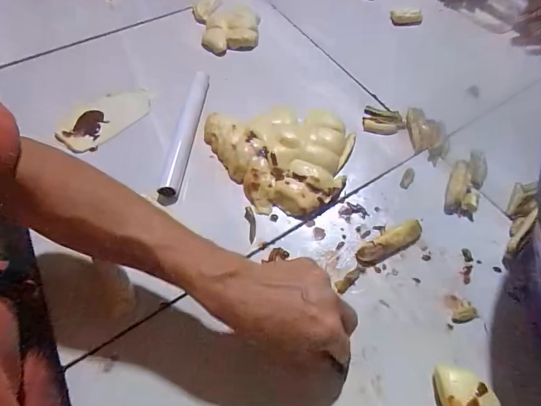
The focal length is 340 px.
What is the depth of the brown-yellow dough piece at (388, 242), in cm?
39.8
